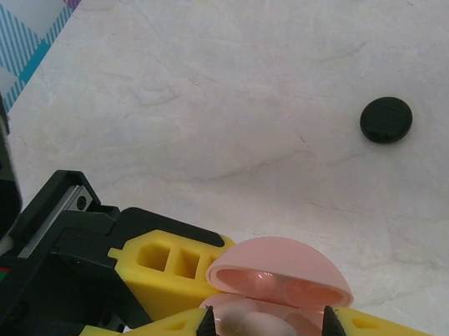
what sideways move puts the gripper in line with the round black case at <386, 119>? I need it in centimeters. Looks like 11.8 cm to the right.
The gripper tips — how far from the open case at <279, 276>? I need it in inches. 0.6 in.
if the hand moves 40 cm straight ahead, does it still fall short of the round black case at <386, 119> Nope.
